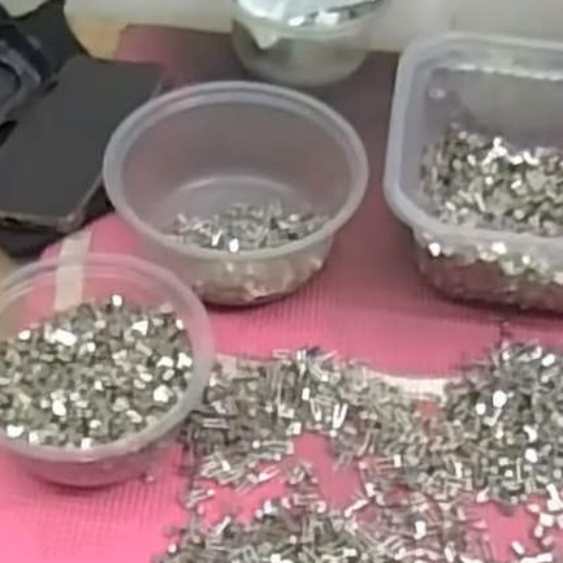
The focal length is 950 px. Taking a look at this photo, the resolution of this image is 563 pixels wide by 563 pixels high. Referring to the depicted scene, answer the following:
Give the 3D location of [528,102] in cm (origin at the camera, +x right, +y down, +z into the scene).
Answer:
(16.8, -12.1, 65.5)

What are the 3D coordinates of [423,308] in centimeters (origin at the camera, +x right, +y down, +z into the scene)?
(7.9, 1.5, 53.0)

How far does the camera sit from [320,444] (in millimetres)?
467

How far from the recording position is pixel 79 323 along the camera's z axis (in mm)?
460

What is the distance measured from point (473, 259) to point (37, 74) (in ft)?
1.106

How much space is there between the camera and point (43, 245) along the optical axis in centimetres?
55.7

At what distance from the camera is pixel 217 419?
470 mm

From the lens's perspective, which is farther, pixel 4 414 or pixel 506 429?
pixel 506 429

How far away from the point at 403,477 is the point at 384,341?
86 millimetres

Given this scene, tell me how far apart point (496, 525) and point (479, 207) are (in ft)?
0.693

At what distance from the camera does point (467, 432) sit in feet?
1.543

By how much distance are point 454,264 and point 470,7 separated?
21.6 centimetres

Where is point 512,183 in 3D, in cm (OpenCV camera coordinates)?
(14.2, -5.9, 58.9)

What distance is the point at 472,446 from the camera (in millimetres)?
465

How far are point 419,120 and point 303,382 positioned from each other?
0.183m

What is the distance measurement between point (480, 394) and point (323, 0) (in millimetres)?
290

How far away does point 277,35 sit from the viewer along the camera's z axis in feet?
2.051

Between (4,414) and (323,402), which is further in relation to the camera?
(323,402)

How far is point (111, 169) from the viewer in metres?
0.508

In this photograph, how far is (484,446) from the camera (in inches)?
18.30
